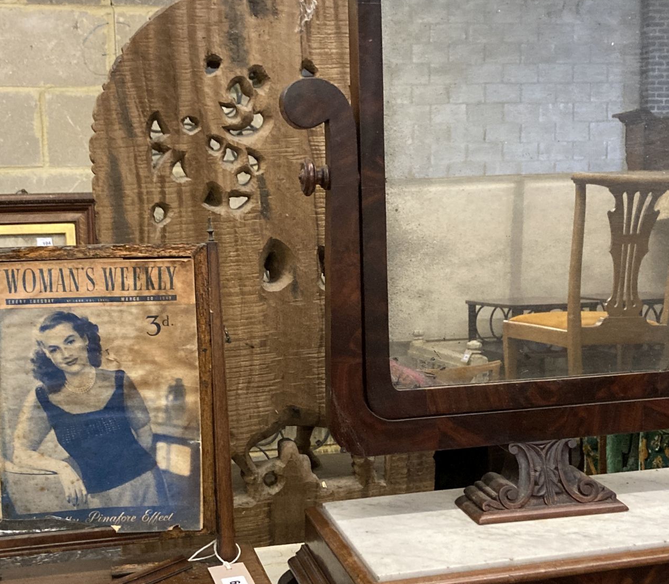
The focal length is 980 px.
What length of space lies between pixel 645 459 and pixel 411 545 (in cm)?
141

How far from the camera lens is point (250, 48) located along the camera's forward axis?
1543 millimetres

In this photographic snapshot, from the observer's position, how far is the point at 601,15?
48.9 inches

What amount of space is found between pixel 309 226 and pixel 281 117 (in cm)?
18

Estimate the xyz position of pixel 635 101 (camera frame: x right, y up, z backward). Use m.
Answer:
(0.39, 0.25, -1.26)

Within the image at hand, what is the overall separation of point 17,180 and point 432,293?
156cm

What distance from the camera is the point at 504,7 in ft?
3.99

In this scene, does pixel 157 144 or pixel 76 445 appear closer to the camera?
pixel 76 445

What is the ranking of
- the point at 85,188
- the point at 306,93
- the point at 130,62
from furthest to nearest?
the point at 85,188 → the point at 130,62 → the point at 306,93

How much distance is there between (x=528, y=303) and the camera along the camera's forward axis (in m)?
1.26

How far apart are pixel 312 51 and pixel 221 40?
0.47 ft

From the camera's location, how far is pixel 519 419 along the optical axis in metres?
1.27

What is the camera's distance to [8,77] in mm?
2418

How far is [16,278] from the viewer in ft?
3.82

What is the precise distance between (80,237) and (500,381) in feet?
3.22

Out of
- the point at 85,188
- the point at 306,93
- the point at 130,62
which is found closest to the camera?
the point at 306,93

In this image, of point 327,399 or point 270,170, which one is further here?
point 270,170

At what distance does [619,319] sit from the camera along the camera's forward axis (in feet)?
4.25

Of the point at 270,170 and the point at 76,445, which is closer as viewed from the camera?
the point at 76,445

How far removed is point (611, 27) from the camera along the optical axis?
125cm

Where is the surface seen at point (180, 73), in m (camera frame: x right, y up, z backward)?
(-0.24, 0.34, -1.53)

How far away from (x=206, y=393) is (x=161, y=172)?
482mm

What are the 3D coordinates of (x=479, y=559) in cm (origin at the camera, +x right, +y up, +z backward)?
(17, -32, -114)
